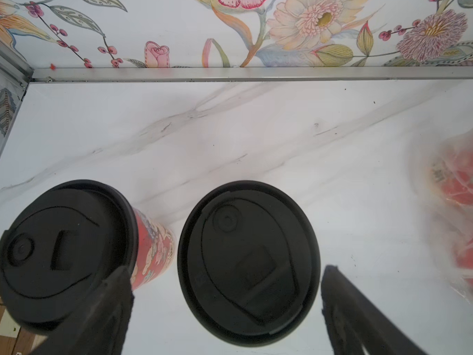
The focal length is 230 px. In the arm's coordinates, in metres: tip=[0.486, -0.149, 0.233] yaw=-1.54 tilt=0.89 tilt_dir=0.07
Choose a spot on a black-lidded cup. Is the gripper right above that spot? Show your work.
Black-lidded cup: at (248, 262)
Where the gripper would land: (231, 273)
Offset right in the picture ≈ 0.010 m
Offset up in the picture ≈ 0.006 m
Picture right, in the arm's axes = (cos(yaw), sin(yaw)) = (cos(-1.54), sin(-1.54)) = (0.031, -1.000)
Picture up, in the arm's axes = (-sin(yaw), cos(yaw)) = (1.000, 0.031)
Move = offset right × picture right + offset up × picture up = 0.010 × (0.031, -1.000) + 0.006 × (1.000, 0.031) = (0.006, -0.010) m
Goal = tip + move = (0.486, -0.149) + (0.006, -0.010) = (0.492, -0.159) m
Length of the move = √(0.006² + (-0.010)²) = 0.012 m
Lined up (within 0.02 m)? 0.012 < 0.02, so yes
